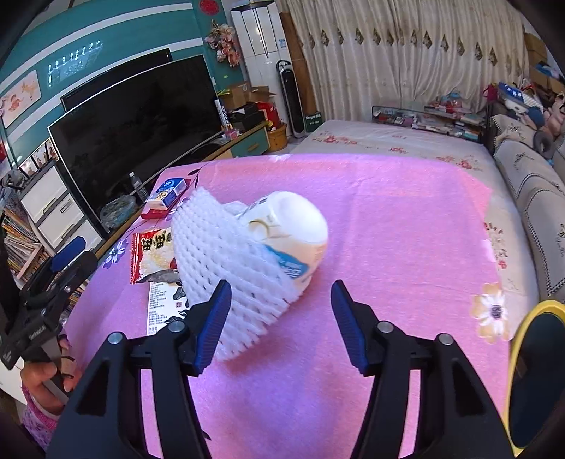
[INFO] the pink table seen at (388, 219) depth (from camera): 24 centimeters.
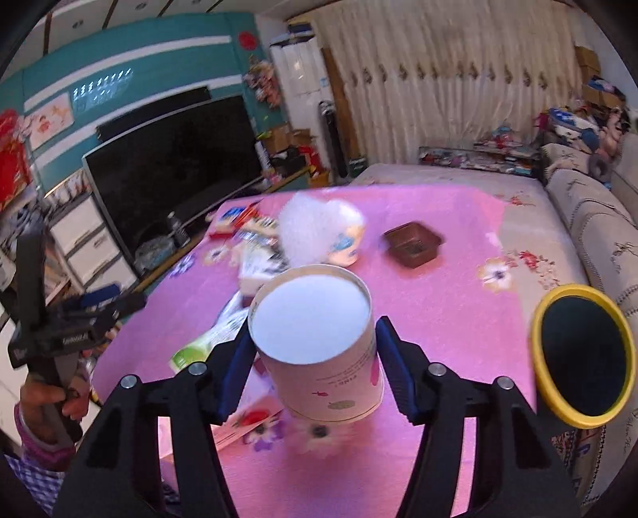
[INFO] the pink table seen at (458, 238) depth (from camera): 32 centimeters.
